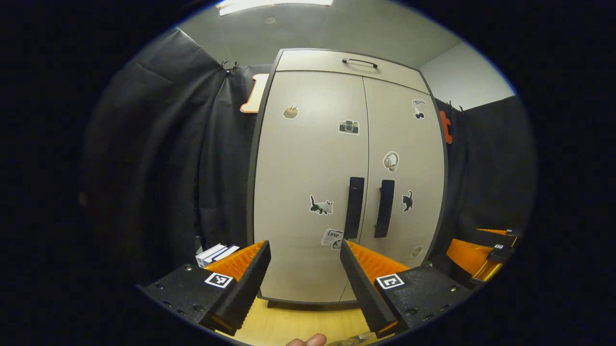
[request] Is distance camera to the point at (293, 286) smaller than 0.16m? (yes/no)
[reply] No
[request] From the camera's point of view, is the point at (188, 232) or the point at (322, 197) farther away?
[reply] The point at (188, 232)
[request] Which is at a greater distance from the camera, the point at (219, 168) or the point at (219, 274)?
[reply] The point at (219, 168)
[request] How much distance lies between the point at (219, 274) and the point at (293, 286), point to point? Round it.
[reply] 0.36m
